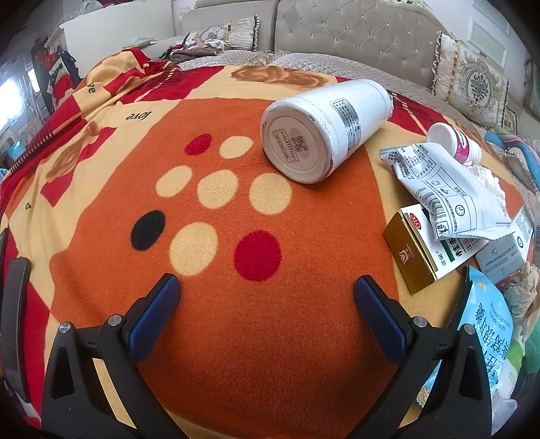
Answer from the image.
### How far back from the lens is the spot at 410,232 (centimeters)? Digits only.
10.1

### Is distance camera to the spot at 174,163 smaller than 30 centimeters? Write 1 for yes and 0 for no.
1

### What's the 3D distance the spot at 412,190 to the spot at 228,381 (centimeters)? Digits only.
16.6

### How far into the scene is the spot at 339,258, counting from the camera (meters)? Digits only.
0.120

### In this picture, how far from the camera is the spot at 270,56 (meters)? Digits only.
1.026

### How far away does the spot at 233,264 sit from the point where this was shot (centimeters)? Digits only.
11.8

